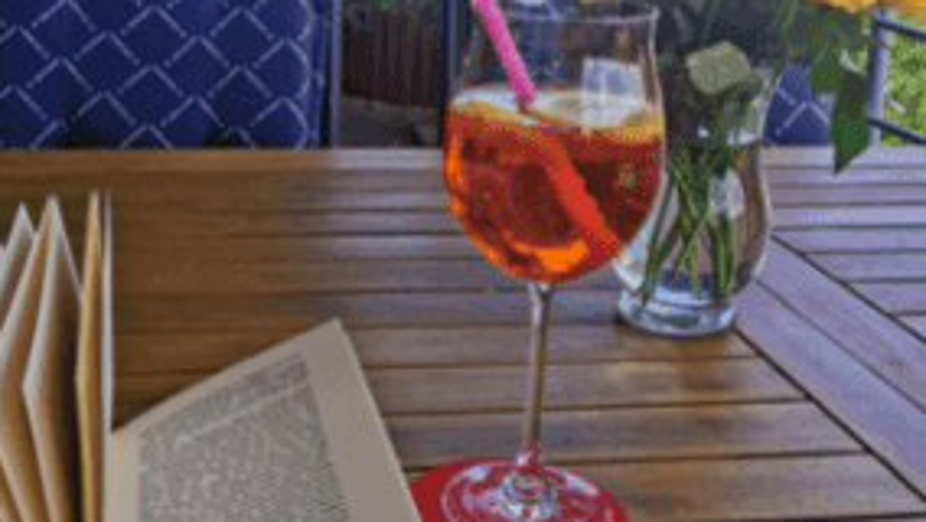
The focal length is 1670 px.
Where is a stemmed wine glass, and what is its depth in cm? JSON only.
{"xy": [549, 243], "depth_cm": 64.9}
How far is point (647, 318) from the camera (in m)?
0.860
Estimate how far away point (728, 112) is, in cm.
82.6
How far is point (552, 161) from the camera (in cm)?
64.2
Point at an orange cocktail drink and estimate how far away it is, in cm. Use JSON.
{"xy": [552, 177], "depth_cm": 64.2}
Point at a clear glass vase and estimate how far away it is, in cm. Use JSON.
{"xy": [702, 210], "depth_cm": 84.1}
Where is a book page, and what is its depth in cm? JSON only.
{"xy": [96, 409], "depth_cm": 56.3}
